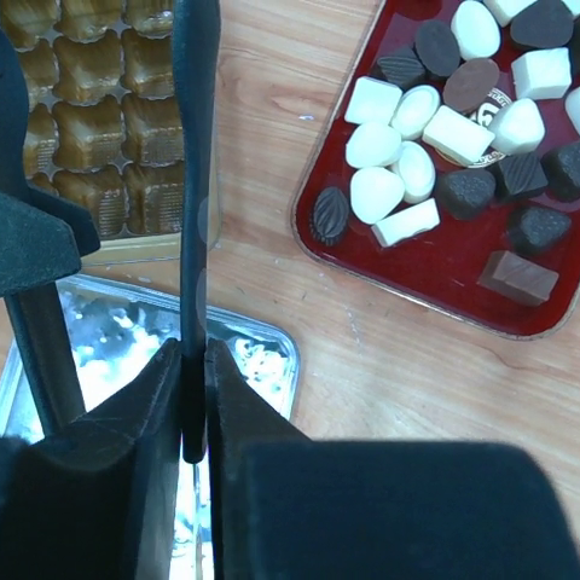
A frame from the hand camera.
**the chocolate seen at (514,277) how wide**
roughly 2.3 centimetres

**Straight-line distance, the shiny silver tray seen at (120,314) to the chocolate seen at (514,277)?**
roughly 24.1 centimetres

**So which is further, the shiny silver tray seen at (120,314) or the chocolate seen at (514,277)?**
the shiny silver tray

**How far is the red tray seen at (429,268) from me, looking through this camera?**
roughly 32.0 centimetres

